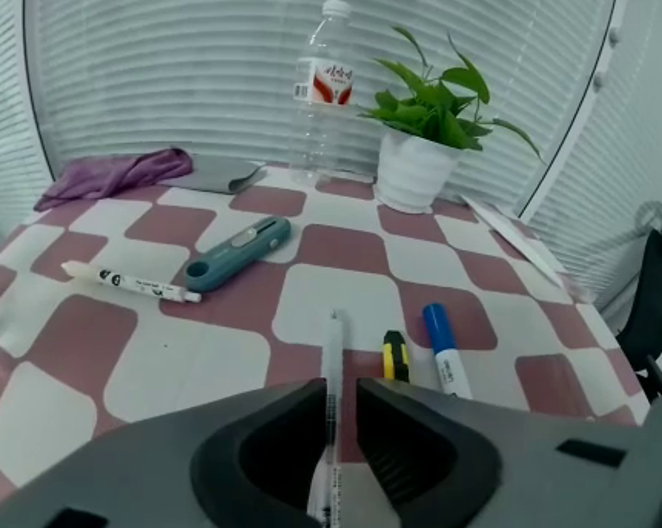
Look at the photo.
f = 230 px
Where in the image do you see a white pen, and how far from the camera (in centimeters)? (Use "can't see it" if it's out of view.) x=332, y=350, 13.9 centimetres
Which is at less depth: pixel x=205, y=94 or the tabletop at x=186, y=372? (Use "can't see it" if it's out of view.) the tabletop at x=186, y=372
